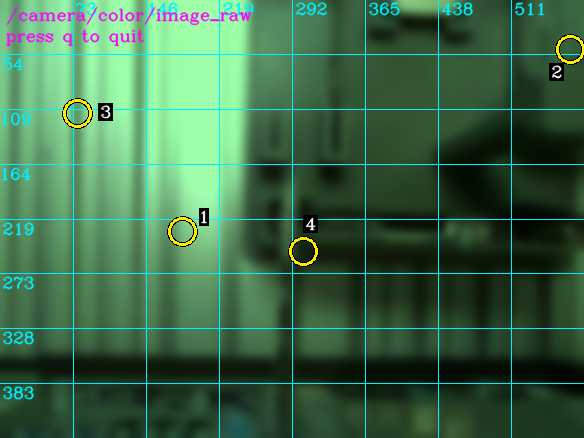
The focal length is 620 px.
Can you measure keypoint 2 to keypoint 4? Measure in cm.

Around 18.1 centimeters

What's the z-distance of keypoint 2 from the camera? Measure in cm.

Around 34.4 centimeters

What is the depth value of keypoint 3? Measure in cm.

Around 38.3 centimeters

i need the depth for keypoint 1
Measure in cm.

Around 38.5 centimeters

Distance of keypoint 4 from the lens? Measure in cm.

Around 38.7 centimeters

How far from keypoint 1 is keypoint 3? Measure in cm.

Around 10.0 centimeters

